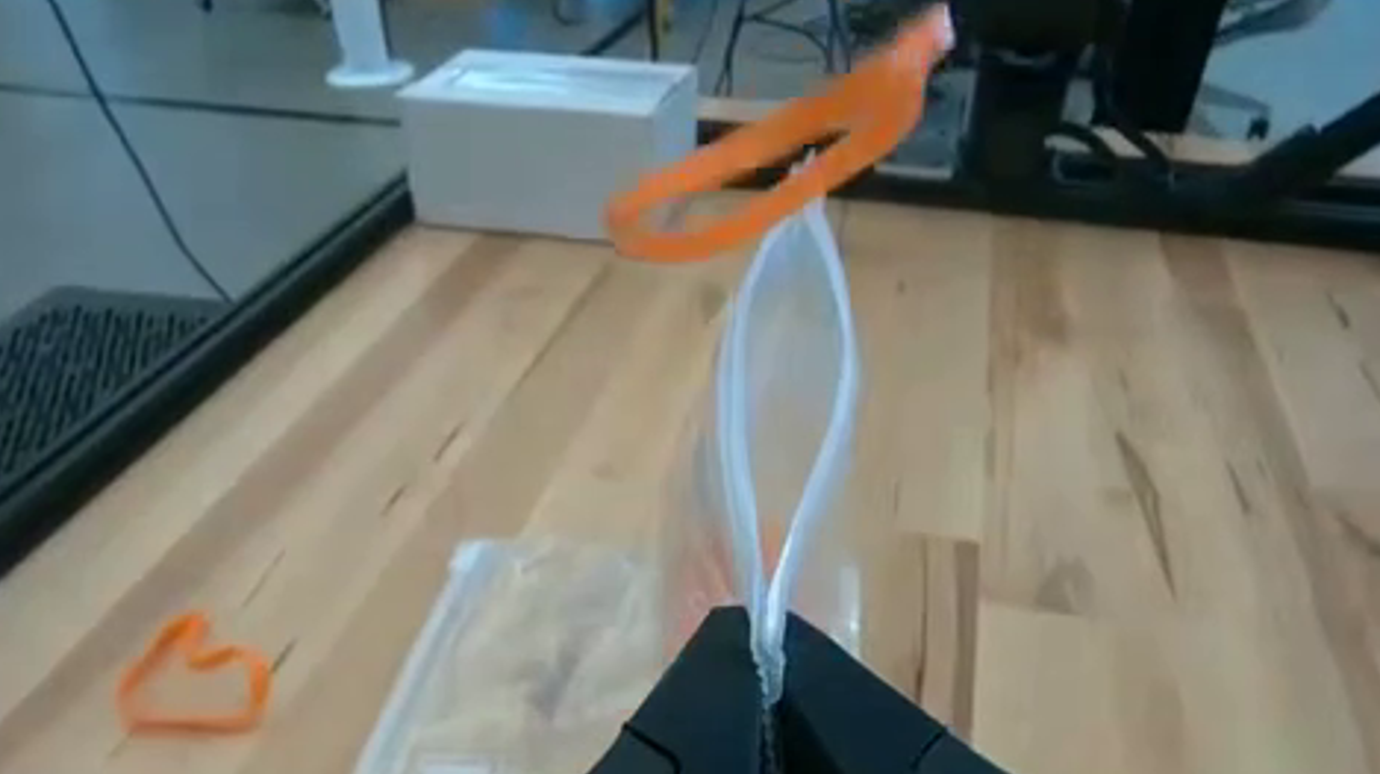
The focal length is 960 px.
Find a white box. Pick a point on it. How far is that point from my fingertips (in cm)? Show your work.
Where the fingertips would meet: at (758, 661), depth ≈ 11.0 cm
White box: at (539, 130), depth ≈ 54.5 cm
Forward = object depth − fingertip depth = 54.5 − 11.0 = 43.5 cm
Right of the fingertips ≈ -8.4 cm
Down from the fingertips ≈ -22.8 cm
Distance = √(forward² + right² + down²) = √(43.5² + (-8.4)² + (-22.8)²) = 49.8 cm
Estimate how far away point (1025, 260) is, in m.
0.559
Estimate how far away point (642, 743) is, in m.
0.072
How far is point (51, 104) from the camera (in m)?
3.173
